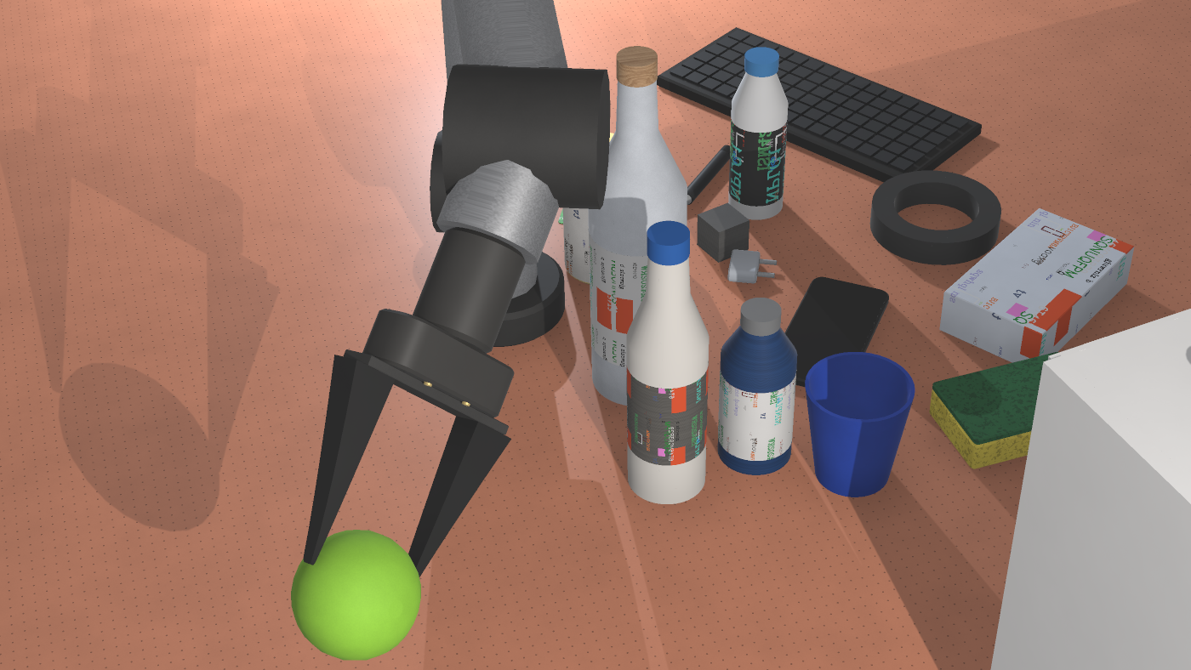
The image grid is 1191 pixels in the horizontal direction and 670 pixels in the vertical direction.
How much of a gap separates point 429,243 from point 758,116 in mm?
317

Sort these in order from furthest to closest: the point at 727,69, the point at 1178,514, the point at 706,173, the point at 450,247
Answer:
the point at 727,69
the point at 706,173
the point at 450,247
the point at 1178,514

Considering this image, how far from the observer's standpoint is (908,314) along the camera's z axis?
1.588 m

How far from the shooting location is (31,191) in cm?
175.9

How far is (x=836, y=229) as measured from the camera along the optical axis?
168.7cm

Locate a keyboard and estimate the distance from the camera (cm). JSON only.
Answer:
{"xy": [829, 108], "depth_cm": 181.8}

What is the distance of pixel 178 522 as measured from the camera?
140.4 centimetres

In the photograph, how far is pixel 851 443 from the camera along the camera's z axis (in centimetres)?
136.8

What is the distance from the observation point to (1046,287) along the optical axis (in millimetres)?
1545

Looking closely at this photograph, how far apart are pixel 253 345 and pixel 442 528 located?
51.9 centimetres

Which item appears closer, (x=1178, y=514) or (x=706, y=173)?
(x=1178, y=514)

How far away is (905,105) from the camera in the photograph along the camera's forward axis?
1820mm

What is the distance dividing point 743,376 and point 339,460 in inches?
16.76

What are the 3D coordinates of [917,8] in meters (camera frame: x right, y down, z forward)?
(0.348, -0.353, 2.007)

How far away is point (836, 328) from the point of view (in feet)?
5.120

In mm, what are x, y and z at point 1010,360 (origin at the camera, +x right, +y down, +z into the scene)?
(342, 21, 1533)

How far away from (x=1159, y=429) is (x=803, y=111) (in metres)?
0.884

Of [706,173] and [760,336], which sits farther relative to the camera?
[706,173]
